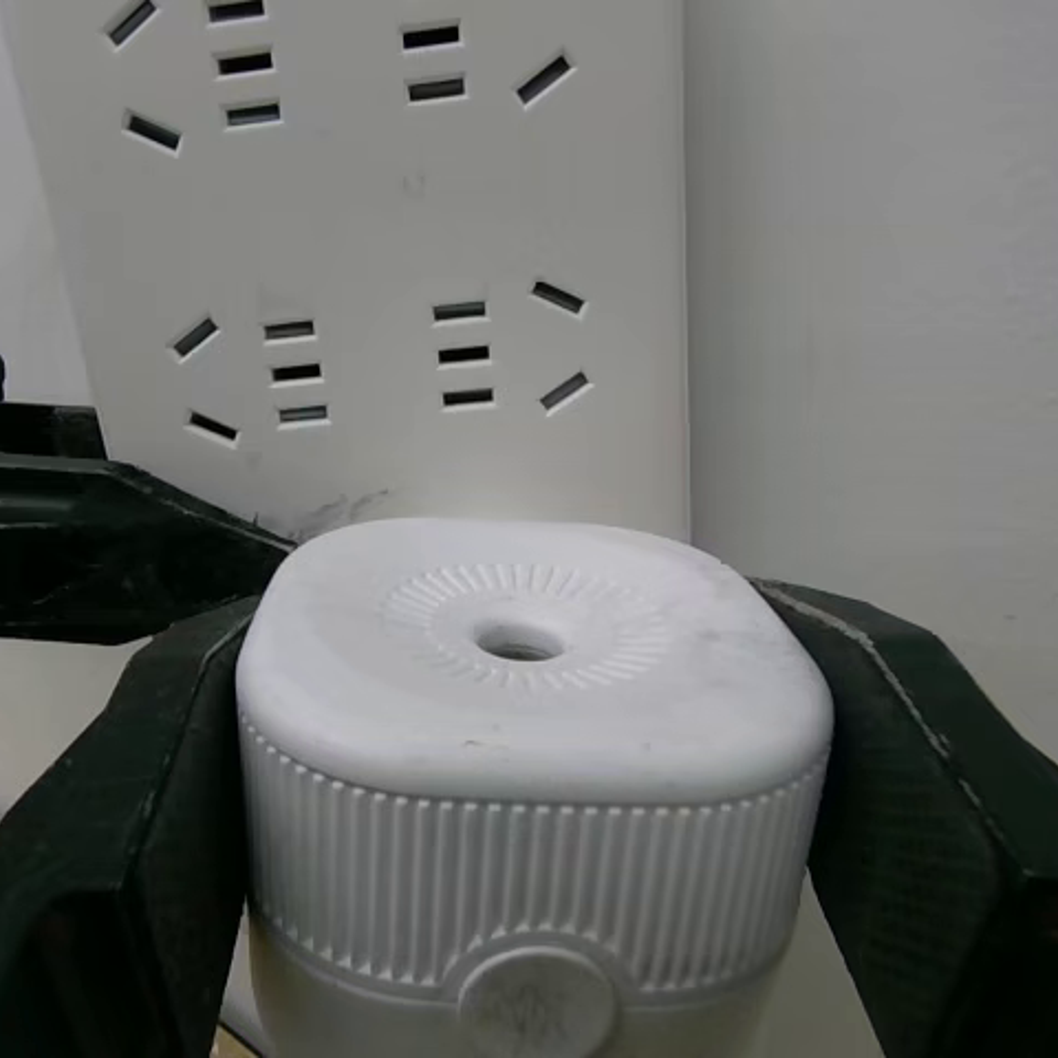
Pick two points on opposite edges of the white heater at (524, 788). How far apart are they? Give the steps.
Physical size ~ 4.9 cm
Endpoints: (242, 781), (819, 797)
Size in the image = sqrt((819 - 242)**2 + (797 - 781)**2) = 577 px
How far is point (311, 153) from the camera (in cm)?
10.4
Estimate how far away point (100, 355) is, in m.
0.118
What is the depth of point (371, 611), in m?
0.087
